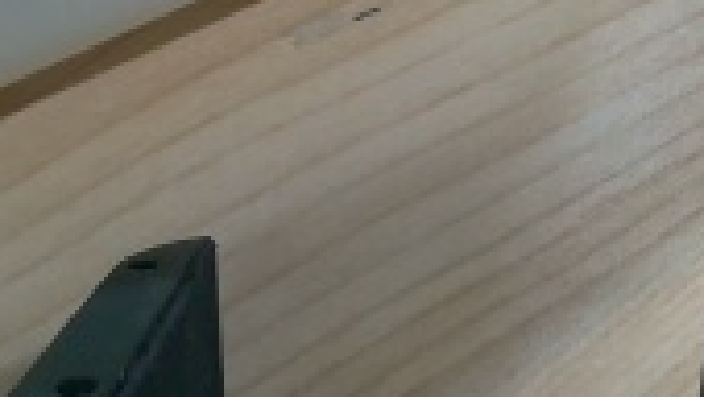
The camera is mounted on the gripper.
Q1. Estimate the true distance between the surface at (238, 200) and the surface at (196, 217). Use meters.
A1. 0.007 m

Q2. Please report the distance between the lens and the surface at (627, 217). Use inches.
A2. 5.6 in

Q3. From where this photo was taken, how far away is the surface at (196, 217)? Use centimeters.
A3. 13.8 cm

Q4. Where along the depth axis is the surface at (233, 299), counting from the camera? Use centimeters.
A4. 13.2 cm

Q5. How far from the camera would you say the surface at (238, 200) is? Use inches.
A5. 5.5 in

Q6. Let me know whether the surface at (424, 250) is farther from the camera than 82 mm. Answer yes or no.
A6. Yes

